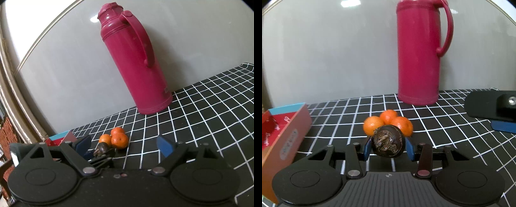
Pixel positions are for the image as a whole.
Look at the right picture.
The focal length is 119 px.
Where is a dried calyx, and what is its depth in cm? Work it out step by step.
Location: (388, 143)
Opposite edges: (388, 124), (388, 157)
Span in the image = 157 − 124 = 33 px
True span ≈ 3.7 cm
Depth = focal length × true span / span in the image = 119 × 3.7 / 33 = 13.3 cm
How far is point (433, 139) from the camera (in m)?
0.21
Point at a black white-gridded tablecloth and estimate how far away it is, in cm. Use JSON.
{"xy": [444, 121], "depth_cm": 25.6}
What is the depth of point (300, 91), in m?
0.39
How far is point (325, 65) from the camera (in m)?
0.36
